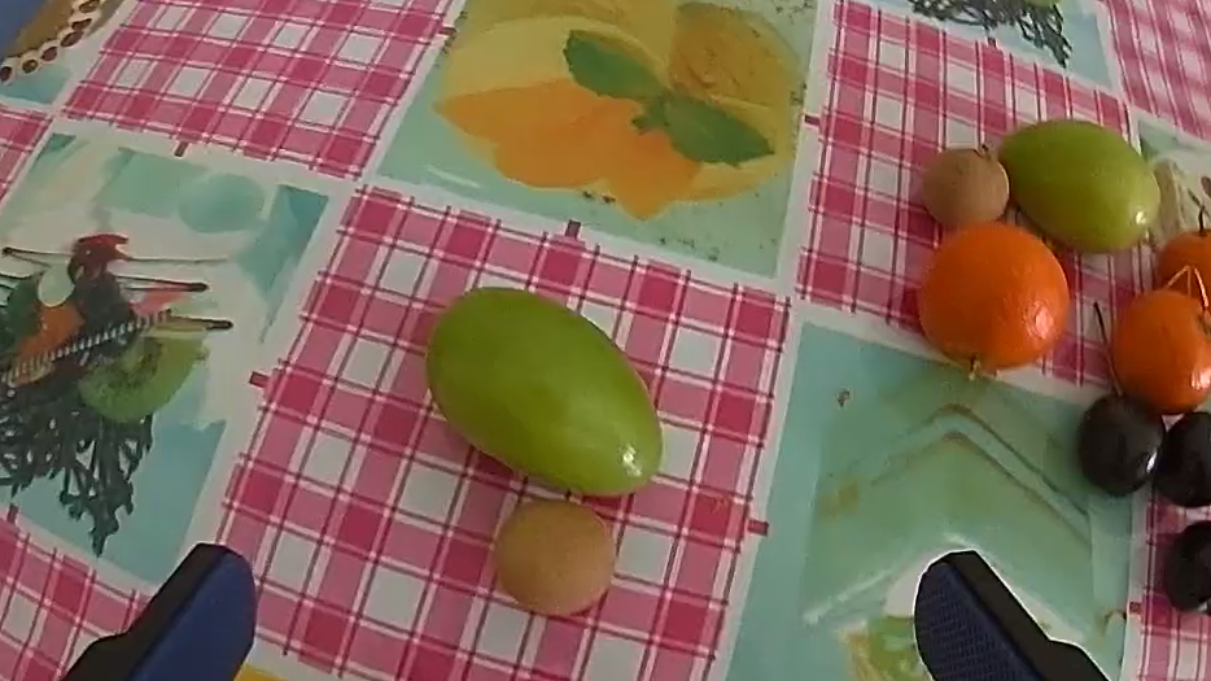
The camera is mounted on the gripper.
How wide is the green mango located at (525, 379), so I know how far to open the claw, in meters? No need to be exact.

0.03 meters

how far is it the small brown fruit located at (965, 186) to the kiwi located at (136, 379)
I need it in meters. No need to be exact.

0.23 meters

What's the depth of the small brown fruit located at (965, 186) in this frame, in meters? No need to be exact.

0.20 meters

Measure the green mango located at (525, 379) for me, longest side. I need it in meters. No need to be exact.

0.06 meters

